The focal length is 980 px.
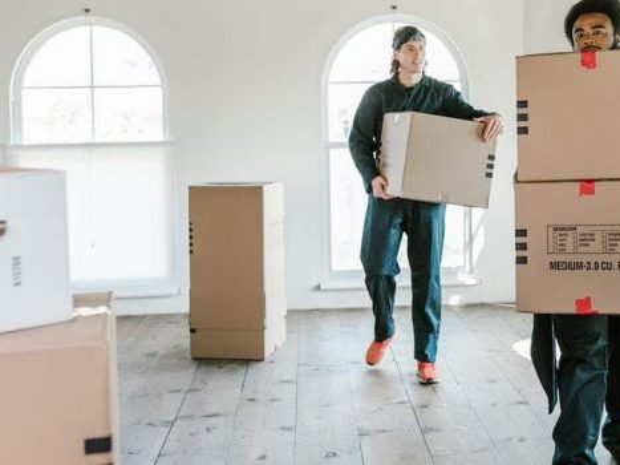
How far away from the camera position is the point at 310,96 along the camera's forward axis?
19.9 feet

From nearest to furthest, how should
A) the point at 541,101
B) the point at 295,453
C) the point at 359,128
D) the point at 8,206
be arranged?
the point at 8,206 → the point at 541,101 → the point at 295,453 → the point at 359,128

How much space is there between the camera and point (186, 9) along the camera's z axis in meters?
6.00

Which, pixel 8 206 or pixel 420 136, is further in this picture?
pixel 420 136

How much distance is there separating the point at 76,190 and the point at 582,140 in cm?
422

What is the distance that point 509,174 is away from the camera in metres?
6.16

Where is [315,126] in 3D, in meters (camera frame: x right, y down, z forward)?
(0.03, -0.65, 6.08)

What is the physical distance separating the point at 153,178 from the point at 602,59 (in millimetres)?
4018

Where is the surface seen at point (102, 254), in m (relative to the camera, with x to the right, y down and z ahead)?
(-1.29, 0.14, 6.13)

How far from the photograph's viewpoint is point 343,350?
16.0 ft

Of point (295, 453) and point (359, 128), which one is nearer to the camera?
point (295, 453)

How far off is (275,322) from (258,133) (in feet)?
5.43

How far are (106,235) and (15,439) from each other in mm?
4789

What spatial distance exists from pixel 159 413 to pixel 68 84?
300cm

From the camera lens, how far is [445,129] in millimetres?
3757

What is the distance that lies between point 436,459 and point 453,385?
0.98 m

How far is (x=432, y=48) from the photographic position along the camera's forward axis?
6164 millimetres

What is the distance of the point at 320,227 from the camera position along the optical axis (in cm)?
614

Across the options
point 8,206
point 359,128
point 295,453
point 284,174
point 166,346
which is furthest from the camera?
point 284,174

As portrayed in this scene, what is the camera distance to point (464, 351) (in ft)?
15.7

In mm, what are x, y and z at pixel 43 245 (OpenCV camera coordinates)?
(-411, 19, 1518)

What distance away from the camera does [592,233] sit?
97.7 inches

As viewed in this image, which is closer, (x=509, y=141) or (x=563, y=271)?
(x=563, y=271)
